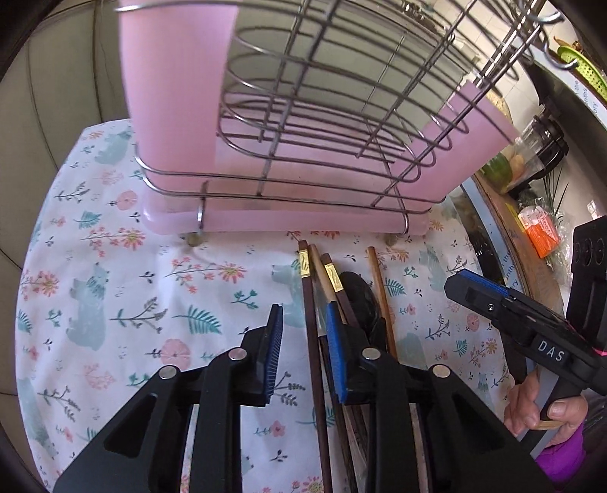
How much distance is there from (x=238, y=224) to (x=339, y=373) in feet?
0.401

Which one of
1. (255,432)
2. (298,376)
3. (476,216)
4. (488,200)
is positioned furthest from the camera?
(476,216)

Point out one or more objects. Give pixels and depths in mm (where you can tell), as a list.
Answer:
- orange packet (539, 231)
- black spoon (360, 296): 173 mm
- floral cloth (114, 303): 120 mm

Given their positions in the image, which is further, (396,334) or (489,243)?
(489,243)

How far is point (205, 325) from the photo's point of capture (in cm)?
13.8

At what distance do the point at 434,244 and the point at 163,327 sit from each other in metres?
0.283

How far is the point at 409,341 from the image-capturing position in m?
0.178

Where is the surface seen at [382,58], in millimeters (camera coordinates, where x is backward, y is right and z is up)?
(-633, 300, 734)

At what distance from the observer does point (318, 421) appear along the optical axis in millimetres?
117

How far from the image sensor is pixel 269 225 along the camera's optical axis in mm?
170

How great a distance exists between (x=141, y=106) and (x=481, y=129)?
201mm

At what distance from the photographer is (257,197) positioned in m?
0.154

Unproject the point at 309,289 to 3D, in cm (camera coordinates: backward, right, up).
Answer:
(-16.0, 0.4, -2.7)

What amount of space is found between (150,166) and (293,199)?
0.099m

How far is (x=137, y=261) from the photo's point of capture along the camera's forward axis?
140mm

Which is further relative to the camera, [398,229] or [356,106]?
[356,106]

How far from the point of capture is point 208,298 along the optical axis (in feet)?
0.484

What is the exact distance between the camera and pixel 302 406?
0.428ft
